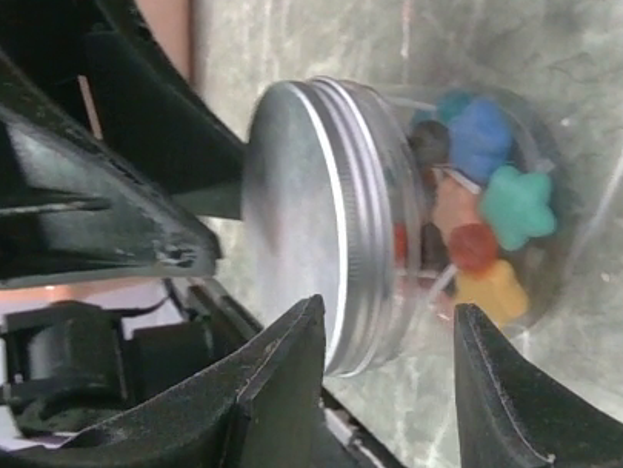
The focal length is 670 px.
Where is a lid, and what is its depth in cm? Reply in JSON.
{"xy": [316, 208], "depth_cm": 16.3}
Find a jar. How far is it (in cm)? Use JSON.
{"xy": [402, 185], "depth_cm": 16.0}
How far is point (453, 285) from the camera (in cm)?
17.3
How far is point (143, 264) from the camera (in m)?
0.199
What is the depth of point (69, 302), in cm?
46.2
